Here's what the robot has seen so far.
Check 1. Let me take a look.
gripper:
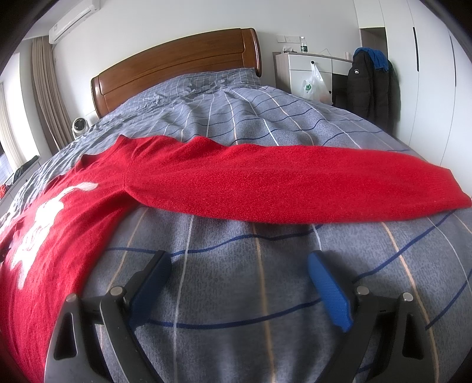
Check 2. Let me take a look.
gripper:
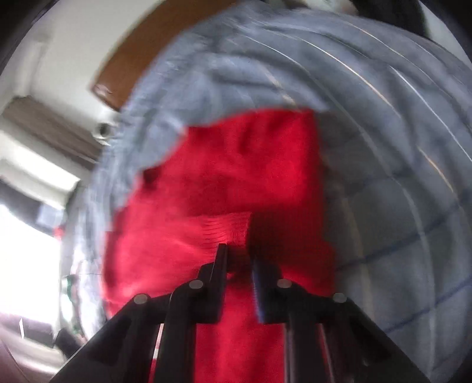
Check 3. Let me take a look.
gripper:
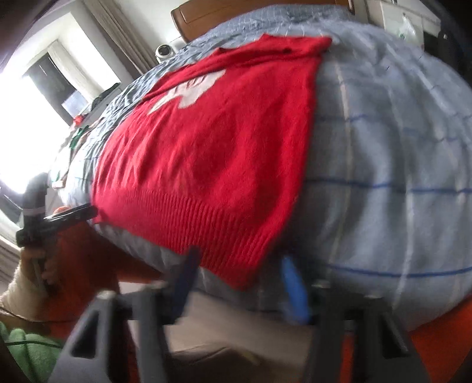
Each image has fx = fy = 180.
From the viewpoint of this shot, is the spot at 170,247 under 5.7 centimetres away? no
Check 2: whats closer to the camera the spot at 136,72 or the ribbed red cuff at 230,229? the ribbed red cuff at 230,229
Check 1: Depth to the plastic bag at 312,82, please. 111.1 centimetres
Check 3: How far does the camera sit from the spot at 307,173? 9.8 centimetres
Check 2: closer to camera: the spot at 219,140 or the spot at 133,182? the spot at 219,140
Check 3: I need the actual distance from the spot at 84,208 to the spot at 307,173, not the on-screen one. 27.2 centimetres
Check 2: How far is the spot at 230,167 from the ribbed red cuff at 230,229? 6.3 centimetres
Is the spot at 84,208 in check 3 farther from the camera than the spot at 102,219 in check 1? yes
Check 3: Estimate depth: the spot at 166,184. 13.2 centimetres
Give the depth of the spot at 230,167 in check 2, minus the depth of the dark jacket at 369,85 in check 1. -78.3 centimetres
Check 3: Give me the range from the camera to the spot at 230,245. 10.2 centimetres
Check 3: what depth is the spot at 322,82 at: 12.9 centimetres
